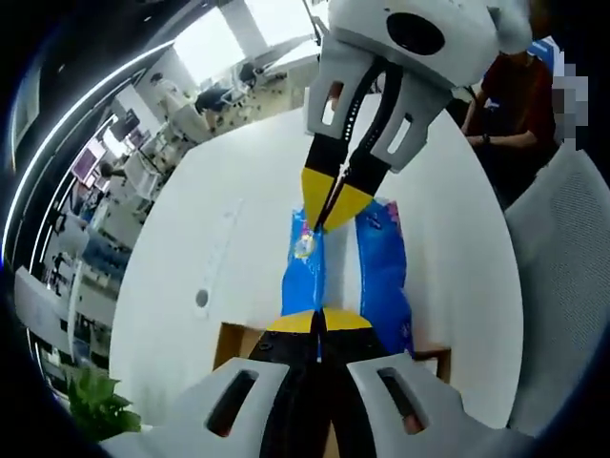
Q1. Depth check: is the surface at (193, 349) in front of the surface at (212, 133) from the camera's point of view?
A1. yep

Q2. How far does the camera sit from the surface at (267, 343) in millimeters? Tell me briefly.
A2. Around 72 millimeters.

Q3. Find the real distance, not the image one, between the surface at (153, 288) and the surface at (267, 343). Measure in millimeters. Tell me briefly.
A3. Just about 593 millimeters.

Q4. What's the z-distance of the surface at (303, 48) from the camera in millimeters? Answer in a sentence.
A4. It's 1975 millimeters away.

Q5. How do the surface at (210, 122) and the surface at (143, 274) compare, which is closer to the camera? Tell me briefly.
A5. The surface at (143, 274), by the look of it.

Q6. What's the distance from my viewpoint to the surface at (153, 288) in millimeters? Tell me briefly.
A6. About 430 millimeters.

Q7. If I drew a straight line from the surface at (212, 133) to the surface at (193, 349), how long would it be in millimeters? Tell me briefly.
A7. 3575 millimeters

Q8. Roughly how far is the surface at (210, 122) from the surface at (143, 274) in the actual scene in millimeters? Tell me briefly.
A8. Roughly 3401 millimeters in a straight line.

